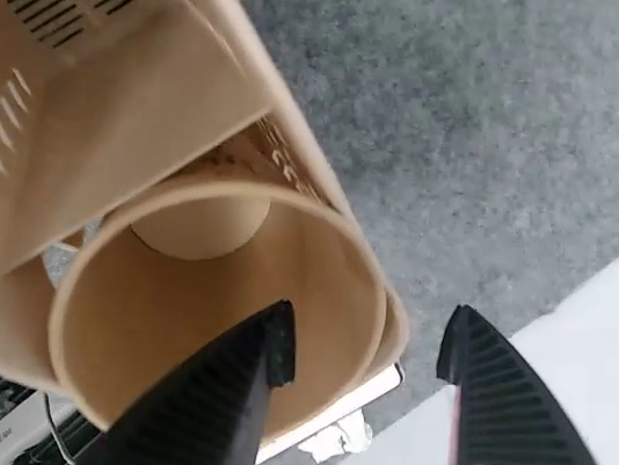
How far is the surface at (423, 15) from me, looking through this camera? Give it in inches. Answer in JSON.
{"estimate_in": 10.3}
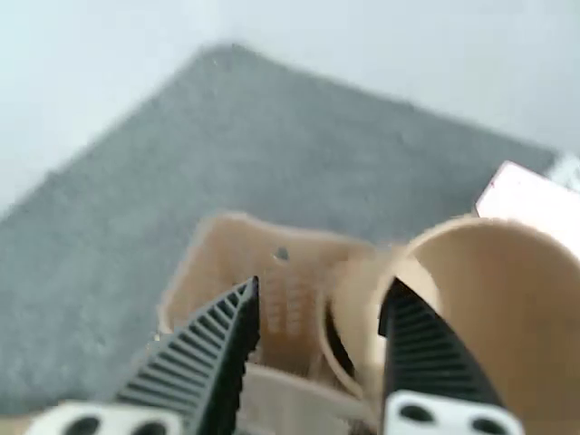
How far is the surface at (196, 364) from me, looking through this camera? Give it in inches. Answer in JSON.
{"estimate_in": 3.6}
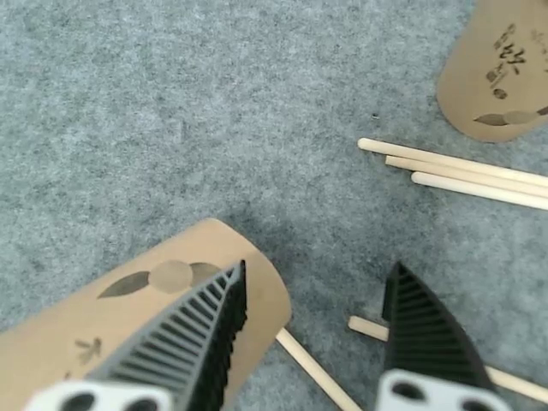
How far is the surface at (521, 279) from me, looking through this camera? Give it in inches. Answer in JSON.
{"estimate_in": 6.2}
